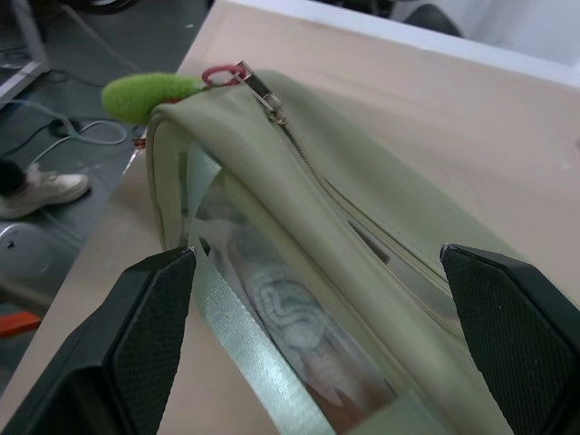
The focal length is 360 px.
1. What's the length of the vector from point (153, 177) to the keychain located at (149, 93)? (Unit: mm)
44 millimeters
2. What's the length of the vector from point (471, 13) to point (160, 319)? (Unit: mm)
1116 millimeters
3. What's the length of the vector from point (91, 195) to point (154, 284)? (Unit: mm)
1132 millimeters
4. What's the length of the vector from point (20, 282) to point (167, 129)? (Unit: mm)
339 millimeters
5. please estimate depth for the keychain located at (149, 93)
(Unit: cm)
19 centimeters
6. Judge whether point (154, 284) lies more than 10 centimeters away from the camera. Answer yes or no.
No
